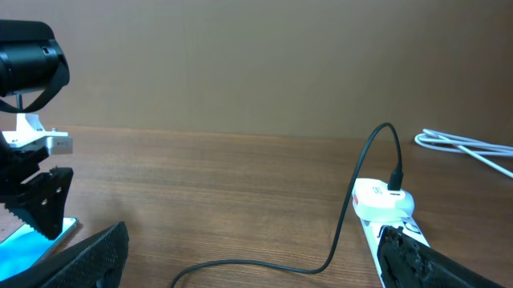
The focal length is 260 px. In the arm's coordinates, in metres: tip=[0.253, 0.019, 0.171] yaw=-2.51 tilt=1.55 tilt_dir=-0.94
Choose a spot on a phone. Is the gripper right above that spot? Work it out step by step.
Phone: at (26, 247)
Going straight down, the gripper lands: below the image
Gap right in the image ~ -0.274 m
Gap up in the image ~ 0.154 m
Image right, in the arm's axes = (cos(yaw), sin(yaw)) = (cos(-2.51), sin(-2.51)) = (-0.807, -0.590)
Image up, in the arm's axes = (-sin(yaw), cos(yaw)) = (0.590, -0.807)
Move = gap right * image right + gap up * image up = -0.274 * (-0.807, -0.590) + 0.154 * (0.590, -0.807) = (0.312, 0.037) m
Target = tip + move = (0.253, 0.019) + (0.312, 0.037) = (0.565, 0.056) m
Distance to move = sqrt(0.312**2 + 0.037**2) = 0.314 m
Lined up (within 0.02 m)? 0.314 >= 0.02, so no
